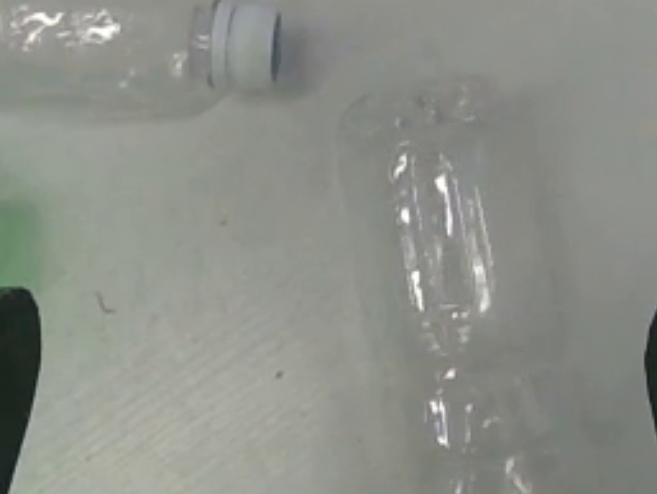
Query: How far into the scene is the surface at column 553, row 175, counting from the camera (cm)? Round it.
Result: 37 centimetres.
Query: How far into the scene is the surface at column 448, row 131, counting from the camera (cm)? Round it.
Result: 37 centimetres.
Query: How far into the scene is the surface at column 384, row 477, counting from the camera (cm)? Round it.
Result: 36 centimetres.
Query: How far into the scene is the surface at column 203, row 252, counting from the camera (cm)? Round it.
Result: 38 centimetres.
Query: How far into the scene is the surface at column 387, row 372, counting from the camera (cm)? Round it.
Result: 37 centimetres.
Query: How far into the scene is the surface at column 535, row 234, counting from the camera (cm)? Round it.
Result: 37 centimetres.
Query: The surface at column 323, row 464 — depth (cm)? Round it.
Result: It's roughly 36 centimetres from the lens.
